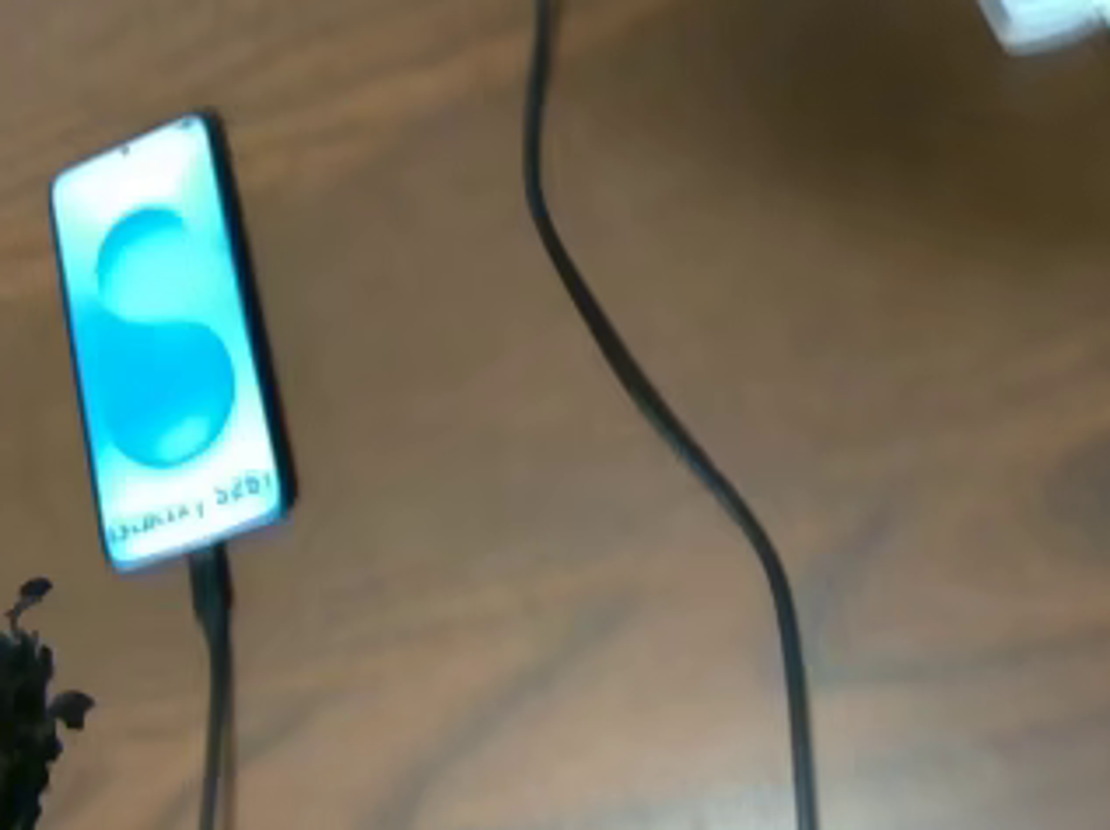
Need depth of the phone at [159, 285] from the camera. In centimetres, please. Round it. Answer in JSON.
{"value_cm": 42}
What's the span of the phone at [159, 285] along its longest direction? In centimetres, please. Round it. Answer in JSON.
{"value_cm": 15}
